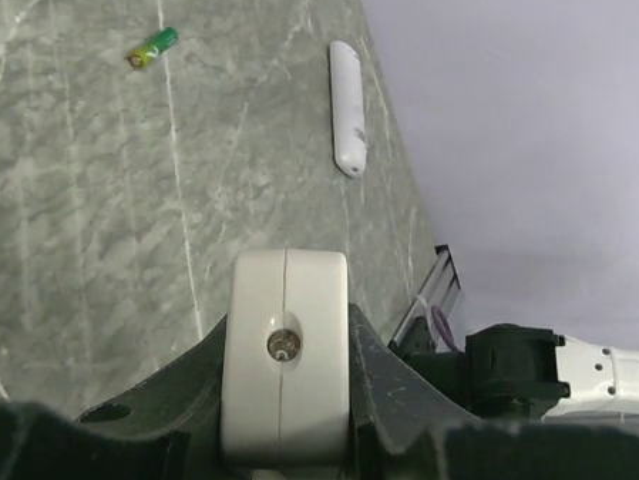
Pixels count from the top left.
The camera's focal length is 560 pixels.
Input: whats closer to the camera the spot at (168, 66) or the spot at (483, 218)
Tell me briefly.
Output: The spot at (168, 66), by the look of it.
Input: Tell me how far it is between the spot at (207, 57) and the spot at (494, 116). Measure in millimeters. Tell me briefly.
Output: Best guess: 450 mm.
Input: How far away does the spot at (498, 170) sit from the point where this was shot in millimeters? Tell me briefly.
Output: Depth: 742 mm.
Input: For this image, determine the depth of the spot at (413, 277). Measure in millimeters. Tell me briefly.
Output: About 675 mm from the camera.
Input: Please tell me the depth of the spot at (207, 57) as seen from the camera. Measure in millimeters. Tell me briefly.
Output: 392 mm or so.
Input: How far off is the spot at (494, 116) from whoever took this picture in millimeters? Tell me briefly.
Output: Approximately 720 mm.
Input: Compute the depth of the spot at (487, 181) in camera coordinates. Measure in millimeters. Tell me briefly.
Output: Somewhere near 753 mm.
